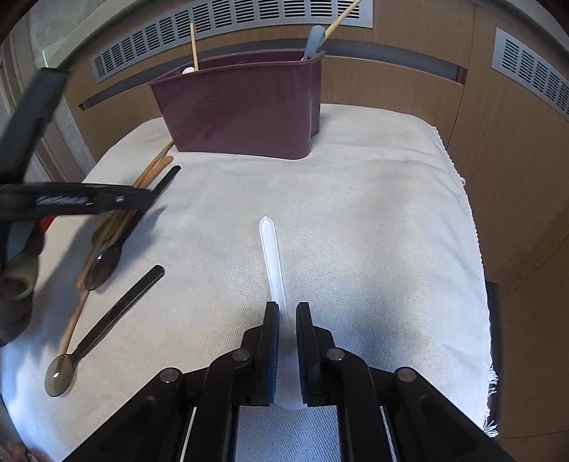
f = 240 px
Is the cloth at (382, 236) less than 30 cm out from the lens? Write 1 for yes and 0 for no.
1
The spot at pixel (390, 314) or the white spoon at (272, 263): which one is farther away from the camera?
the white spoon at (272, 263)
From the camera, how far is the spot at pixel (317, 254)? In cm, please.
15.7 cm
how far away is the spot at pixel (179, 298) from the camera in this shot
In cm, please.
14.5 cm
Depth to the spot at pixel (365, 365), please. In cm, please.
6.5 cm
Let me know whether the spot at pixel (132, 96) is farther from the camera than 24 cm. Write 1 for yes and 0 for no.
1
